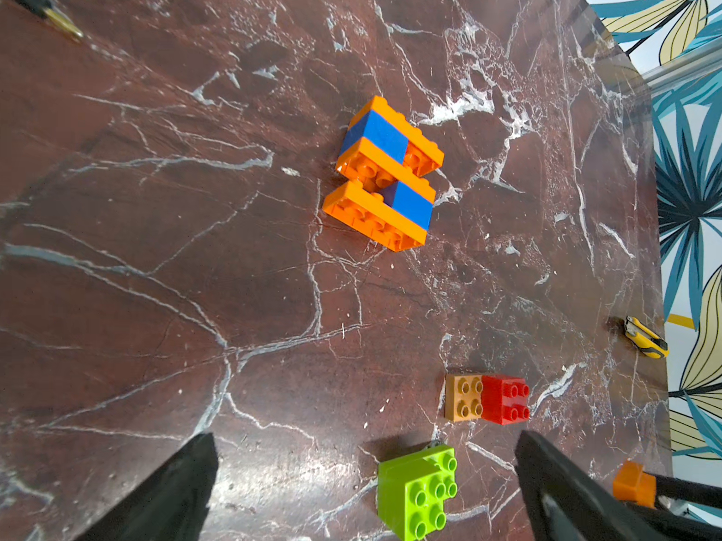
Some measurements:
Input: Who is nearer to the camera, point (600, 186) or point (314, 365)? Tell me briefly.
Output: Of point (600, 186) and point (314, 365), the one in front from the camera's view is point (314, 365).
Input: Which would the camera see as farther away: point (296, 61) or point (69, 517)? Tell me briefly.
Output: Of point (296, 61) and point (69, 517), the more remote from the camera is point (296, 61).
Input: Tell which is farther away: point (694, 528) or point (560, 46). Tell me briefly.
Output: Between point (694, 528) and point (560, 46), the object deeper in the scene is point (560, 46).
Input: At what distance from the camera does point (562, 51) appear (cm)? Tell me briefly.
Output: Point (562, 51) has a depth from the camera of 40.8 centimetres.
